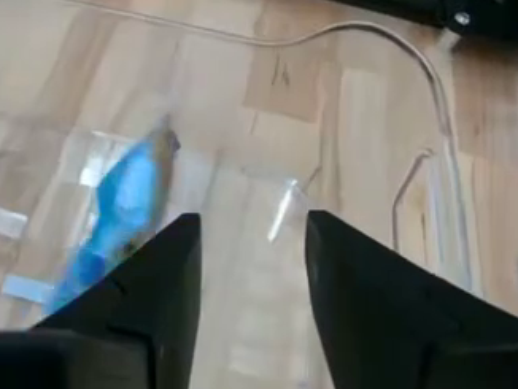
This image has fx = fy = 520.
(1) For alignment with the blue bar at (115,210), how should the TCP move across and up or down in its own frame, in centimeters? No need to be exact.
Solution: The sideways and vertical offset from the gripper's axis to the blue bar at (115,210) is 6cm to the left and 6cm down.
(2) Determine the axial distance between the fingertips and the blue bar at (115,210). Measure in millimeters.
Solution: For the fingertips to be even with the blue bar at (115,210), the arm must advance 131mm.
